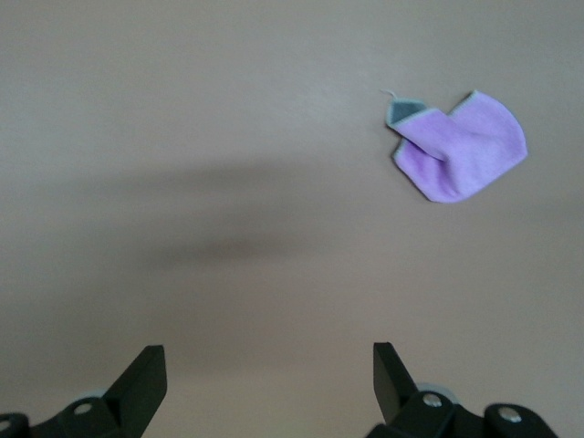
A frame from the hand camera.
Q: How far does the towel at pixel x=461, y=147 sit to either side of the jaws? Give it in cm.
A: right by 22.9 cm
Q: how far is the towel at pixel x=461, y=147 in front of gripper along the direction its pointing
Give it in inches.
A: around 12.0 in
